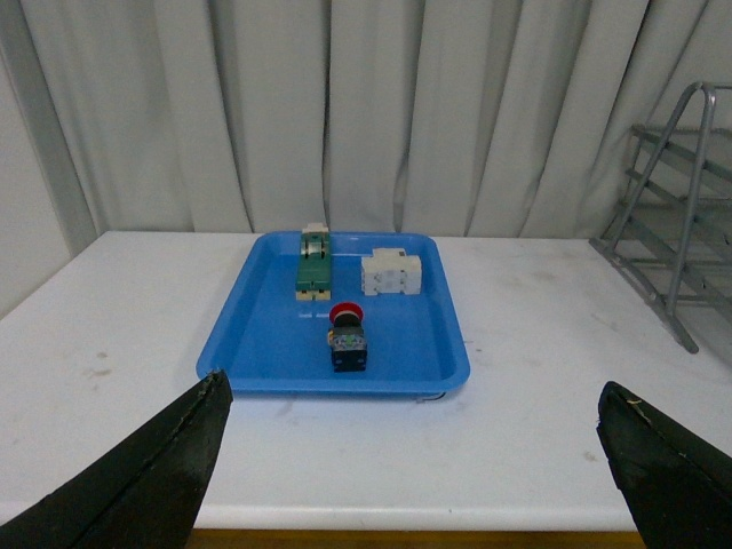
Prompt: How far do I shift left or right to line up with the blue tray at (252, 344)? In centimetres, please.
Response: 13.6 centimetres to the left.

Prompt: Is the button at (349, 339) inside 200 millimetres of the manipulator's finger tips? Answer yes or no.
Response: No.

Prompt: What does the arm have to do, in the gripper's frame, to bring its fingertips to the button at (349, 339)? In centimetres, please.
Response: 2.5 centimetres to the left; 22.3 centimetres down; 30.7 centimetres forward.

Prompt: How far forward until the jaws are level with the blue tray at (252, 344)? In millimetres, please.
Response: About 332 millimetres.

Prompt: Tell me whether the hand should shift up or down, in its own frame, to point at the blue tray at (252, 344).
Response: Down.

